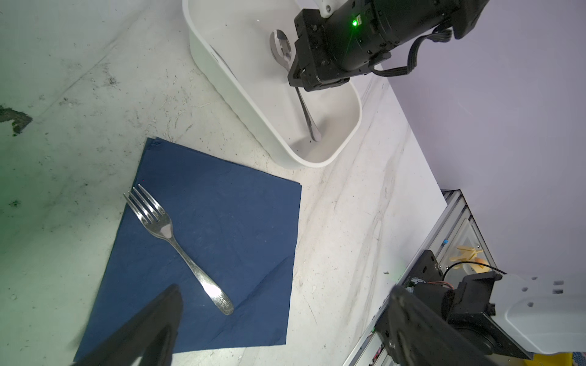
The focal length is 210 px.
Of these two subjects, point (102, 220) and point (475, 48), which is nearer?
point (102, 220)

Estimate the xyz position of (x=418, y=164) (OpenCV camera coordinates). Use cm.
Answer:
(29.8, -3.4, 47.1)

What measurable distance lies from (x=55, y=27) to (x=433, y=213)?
65.9 cm

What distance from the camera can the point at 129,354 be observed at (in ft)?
0.21

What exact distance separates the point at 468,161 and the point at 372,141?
27.5 cm

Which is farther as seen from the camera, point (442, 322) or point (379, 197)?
point (379, 197)

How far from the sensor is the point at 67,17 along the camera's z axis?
0.720 ft

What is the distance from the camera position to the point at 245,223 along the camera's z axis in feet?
0.87

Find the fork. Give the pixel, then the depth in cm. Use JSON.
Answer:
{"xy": [177, 244], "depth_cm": 22.5}

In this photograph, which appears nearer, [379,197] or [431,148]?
[379,197]

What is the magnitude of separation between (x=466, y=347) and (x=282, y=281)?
9.14 inches

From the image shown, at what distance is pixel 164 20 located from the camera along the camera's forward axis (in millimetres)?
266

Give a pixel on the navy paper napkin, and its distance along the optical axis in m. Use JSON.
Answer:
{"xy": [241, 222], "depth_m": 0.263}

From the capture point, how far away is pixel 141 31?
0.25m

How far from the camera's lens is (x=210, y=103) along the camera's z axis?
275 millimetres

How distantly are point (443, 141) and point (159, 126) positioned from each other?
0.59m

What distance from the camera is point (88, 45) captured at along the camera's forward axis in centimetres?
22.4

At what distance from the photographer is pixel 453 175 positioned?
0.53 m

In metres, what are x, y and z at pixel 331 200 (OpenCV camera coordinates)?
(0.071, 0.031, 0.339)
